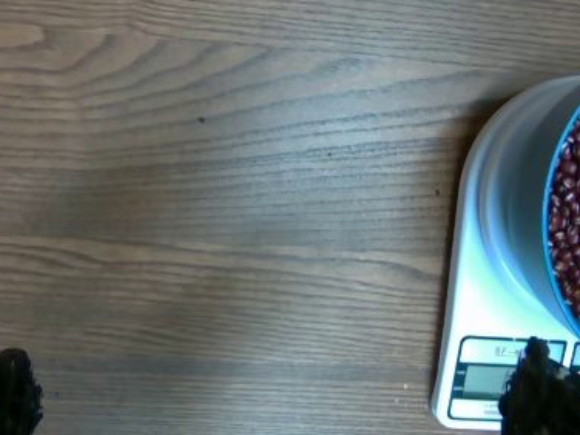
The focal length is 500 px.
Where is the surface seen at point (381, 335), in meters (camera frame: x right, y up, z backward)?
(0.058, -0.074, -0.319)

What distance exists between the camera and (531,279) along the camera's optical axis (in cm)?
24.8

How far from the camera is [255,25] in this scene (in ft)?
0.975

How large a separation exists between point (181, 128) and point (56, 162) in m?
0.076

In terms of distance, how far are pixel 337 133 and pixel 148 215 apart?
0.407 ft

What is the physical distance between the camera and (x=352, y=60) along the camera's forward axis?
1.002ft

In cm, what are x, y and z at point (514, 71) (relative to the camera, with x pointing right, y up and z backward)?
(14.3, 9.3, -31.7)

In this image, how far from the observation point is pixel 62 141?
11.40 inches

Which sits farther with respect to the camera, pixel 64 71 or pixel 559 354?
pixel 559 354

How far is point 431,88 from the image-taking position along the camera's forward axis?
0.312m

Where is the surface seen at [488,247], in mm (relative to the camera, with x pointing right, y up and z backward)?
(114, -17, -291)

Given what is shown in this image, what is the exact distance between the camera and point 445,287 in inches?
12.65

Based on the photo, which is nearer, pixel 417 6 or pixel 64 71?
pixel 64 71

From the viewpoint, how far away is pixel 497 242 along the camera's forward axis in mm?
279

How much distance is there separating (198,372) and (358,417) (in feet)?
0.346

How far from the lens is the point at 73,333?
298 millimetres

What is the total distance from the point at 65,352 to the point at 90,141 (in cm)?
12.7

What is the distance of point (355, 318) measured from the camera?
316mm

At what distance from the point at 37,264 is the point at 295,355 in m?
0.164

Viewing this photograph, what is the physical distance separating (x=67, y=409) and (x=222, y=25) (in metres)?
0.249
